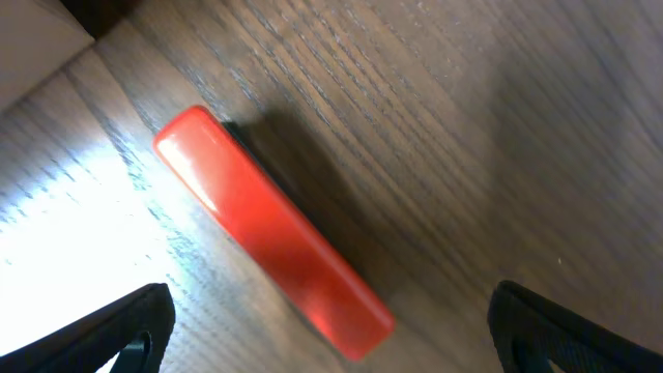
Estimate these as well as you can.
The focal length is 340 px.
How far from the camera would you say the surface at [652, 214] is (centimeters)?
~15.7 centimeters
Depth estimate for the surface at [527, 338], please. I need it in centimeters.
~7.5 centimeters
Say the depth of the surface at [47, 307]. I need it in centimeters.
~13.6 centimeters
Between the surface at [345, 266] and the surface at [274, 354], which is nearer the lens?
the surface at [345, 266]
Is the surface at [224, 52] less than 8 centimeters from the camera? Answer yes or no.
no
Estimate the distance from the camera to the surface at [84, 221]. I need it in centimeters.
~13.5 centimeters
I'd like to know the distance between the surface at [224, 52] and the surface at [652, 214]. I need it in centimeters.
~20.8 centimeters
